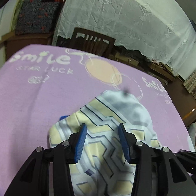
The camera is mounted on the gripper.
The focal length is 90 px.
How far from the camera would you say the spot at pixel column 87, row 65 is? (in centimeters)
32.1
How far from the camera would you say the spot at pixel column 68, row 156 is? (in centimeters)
6.3
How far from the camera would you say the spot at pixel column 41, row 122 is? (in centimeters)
13.6
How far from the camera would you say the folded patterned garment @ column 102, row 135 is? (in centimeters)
11.2
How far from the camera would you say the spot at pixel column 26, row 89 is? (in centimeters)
16.5
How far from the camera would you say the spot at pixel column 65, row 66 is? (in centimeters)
27.2
